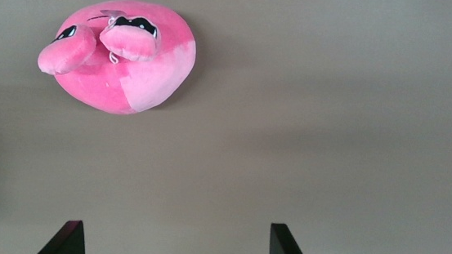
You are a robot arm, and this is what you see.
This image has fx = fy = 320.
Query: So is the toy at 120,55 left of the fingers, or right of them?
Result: Left
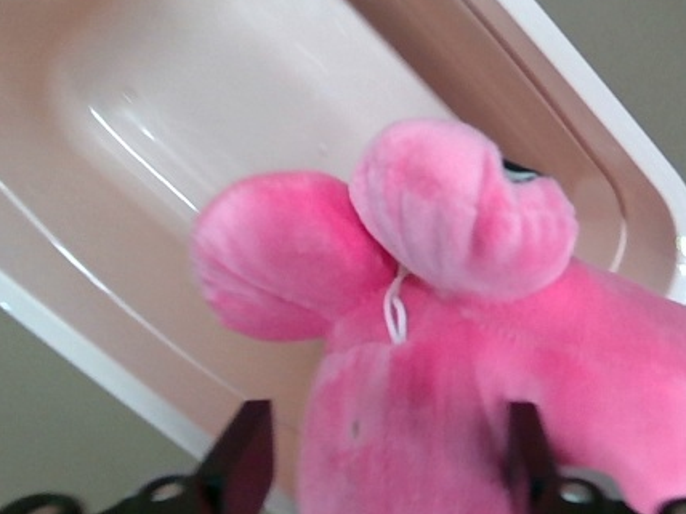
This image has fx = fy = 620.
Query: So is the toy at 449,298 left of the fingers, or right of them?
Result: Right
